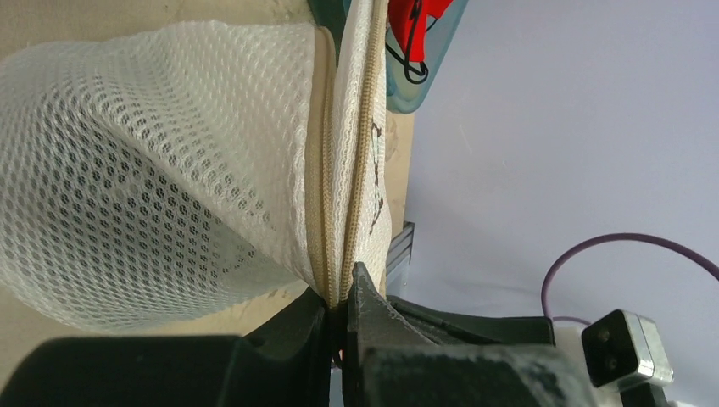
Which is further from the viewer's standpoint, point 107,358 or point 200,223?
point 200,223

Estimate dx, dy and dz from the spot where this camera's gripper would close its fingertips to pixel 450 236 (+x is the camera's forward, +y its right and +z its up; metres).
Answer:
(0.605, 0.185, -0.037)

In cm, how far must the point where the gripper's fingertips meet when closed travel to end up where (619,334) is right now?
19.3

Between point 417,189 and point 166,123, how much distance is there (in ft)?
2.149

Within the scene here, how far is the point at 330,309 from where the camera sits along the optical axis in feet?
0.334

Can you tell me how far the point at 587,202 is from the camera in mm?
619

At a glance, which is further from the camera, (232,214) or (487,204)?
(487,204)

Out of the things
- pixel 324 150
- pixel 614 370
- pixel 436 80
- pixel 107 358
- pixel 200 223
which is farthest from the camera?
pixel 436 80

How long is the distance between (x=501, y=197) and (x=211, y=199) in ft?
2.106

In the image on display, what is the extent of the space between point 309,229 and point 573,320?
736 mm

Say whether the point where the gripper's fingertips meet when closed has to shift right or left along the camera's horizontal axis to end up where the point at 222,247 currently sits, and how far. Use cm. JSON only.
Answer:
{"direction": "left", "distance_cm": 5.0}

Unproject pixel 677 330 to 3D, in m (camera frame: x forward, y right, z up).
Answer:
(0.606, 0.527, -0.207)

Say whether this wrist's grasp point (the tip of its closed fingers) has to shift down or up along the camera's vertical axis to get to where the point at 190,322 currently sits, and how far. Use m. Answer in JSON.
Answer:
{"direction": "down", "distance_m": 0.077}

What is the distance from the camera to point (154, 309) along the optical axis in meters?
0.160

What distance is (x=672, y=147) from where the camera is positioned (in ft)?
1.790

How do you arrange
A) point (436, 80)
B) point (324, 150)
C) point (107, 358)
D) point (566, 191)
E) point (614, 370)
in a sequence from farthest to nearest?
point (436, 80) → point (566, 191) → point (614, 370) → point (324, 150) → point (107, 358)

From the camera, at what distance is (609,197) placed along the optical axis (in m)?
0.603

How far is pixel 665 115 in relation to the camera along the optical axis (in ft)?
1.773

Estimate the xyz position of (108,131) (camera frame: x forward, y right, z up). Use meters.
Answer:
(0.127, -0.090, 0.026)

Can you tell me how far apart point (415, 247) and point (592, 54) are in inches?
18.52

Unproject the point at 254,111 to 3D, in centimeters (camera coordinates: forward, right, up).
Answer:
(12.0, -3.6, 3.2)

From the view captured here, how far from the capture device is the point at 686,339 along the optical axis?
60.3 cm

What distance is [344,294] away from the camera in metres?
0.111

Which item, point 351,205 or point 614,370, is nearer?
point 351,205

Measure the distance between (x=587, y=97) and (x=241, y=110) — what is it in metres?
0.623

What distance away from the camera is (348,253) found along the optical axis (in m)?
0.112

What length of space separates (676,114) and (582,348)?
0.481 m
